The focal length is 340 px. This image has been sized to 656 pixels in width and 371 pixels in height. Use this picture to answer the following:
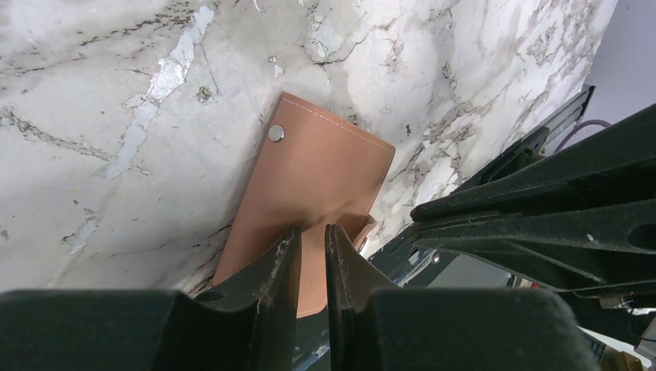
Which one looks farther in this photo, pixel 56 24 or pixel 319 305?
pixel 319 305

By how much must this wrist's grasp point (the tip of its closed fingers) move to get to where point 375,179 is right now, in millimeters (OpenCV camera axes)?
(30, -24, 21)

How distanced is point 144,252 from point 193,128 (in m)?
0.05

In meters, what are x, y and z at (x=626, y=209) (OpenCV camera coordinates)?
(0.096, 0.007, 0.107)

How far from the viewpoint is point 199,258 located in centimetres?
13.7

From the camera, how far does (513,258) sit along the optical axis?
15.6cm

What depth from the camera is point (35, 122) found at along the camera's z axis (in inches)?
3.26

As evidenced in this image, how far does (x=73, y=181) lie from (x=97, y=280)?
0.121ft

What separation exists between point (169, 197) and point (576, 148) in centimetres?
14.8

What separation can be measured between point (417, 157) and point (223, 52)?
161mm

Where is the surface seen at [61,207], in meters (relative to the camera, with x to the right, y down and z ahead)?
(-0.077, 0.005, 0.095)

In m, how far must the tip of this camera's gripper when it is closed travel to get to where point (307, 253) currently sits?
0.02

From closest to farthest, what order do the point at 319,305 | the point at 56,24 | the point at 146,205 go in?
the point at 56,24, the point at 146,205, the point at 319,305

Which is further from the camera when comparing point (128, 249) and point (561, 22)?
point (561, 22)

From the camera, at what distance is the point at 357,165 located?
0.15 meters

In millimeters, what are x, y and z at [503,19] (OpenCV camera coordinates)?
(128, -126, 246)

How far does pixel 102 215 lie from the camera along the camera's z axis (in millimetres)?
103

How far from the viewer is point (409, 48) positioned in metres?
0.18

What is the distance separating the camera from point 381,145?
161mm

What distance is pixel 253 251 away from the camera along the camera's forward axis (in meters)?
0.14

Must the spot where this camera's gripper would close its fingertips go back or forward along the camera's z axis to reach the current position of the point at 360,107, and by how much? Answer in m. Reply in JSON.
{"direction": "forward", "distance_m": 0.021}

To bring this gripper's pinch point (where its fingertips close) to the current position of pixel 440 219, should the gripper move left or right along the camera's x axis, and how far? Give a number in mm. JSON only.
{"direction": "right", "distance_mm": 55}

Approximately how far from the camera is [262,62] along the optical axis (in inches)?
4.76

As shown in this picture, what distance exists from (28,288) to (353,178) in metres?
0.12

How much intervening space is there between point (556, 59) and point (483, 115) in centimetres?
17.9

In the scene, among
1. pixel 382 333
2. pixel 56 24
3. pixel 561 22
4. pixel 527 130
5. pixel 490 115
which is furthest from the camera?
pixel 527 130

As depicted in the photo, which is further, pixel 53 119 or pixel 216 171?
pixel 216 171
